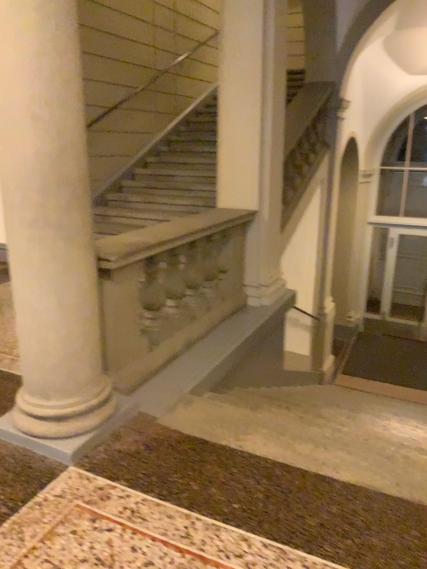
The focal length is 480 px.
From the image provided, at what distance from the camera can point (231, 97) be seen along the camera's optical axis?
4.07 metres

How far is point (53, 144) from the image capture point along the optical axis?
2023mm

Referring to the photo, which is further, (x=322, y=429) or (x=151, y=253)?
(x=151, y=253)

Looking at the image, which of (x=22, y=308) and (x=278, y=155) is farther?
(x=278, y=155)

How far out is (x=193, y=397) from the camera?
2832 mm

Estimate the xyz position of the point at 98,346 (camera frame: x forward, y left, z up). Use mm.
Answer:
(2609, 627, -375)

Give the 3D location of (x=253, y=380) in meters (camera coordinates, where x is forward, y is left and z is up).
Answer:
(4.44, -0.38, -0.95)

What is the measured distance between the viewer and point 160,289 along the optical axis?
3238 millimetres

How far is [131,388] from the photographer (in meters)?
2.87

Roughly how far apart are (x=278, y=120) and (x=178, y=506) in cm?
326

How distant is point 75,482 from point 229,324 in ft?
6.85

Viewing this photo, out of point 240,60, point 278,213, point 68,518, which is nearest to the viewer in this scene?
point 68,518

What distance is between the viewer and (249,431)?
2445 mm

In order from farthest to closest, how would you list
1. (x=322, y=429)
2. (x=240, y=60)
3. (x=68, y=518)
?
1. (x=240, y=60)
2. (x=322, y=429)
3. (x=68, y=518)

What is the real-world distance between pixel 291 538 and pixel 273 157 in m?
3.16

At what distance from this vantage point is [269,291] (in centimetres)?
451

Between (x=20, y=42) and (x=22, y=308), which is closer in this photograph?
(x=20, y=42)

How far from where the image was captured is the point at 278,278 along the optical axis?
15.4 ft

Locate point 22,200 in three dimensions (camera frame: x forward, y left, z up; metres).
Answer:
(2.05, 0.82, 0.34)

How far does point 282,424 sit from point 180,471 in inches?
26.1

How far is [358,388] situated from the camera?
4754 mm

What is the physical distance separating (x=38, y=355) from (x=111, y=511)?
788mm

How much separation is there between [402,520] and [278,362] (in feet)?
9.34
